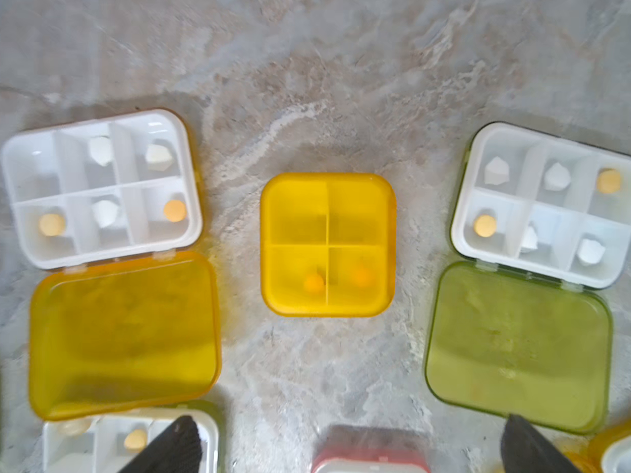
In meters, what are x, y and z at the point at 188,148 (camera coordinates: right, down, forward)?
(-0.068, -0.044, 0.193)

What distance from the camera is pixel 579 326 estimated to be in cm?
18.7

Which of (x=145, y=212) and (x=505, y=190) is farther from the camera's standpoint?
(x=145, y=212)

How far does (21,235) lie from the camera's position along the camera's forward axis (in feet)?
0.640

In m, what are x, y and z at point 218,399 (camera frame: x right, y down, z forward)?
(-0.056, 0.090, 0.209)

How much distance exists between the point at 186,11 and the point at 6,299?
0.184m

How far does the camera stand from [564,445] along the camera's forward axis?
196 millimetres

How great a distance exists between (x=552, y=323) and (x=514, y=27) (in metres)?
0.161

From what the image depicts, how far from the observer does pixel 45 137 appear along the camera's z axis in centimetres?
19.0

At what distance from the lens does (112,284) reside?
20.0 centimetres

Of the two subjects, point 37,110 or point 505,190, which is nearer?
point 505,190

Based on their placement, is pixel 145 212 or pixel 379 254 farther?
pixel 145 212

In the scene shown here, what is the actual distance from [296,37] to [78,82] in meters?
0.125

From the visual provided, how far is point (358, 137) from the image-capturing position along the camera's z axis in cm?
19.6

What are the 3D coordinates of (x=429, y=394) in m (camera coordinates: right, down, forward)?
(0.068, 0.088, 0.200)

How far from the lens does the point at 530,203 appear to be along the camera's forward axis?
0.176 meters

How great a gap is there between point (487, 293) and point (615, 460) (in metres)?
0.118

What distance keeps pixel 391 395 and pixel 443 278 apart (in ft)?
0.237

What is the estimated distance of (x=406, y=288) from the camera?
0.649 ft

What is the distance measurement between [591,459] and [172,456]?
0.239 metres

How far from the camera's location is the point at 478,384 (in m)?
0.193
